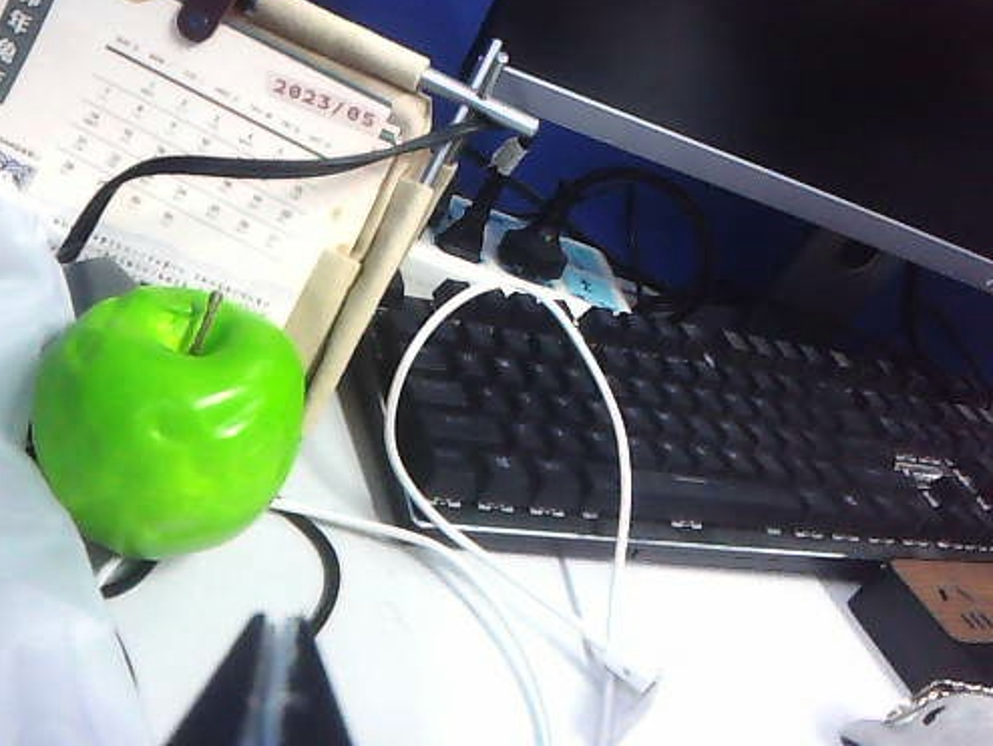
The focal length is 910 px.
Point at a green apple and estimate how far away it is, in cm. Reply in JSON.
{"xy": [169, 403], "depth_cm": 25.1}
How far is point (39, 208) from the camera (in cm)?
34.6
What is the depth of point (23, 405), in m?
0.273
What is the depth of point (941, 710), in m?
0.319
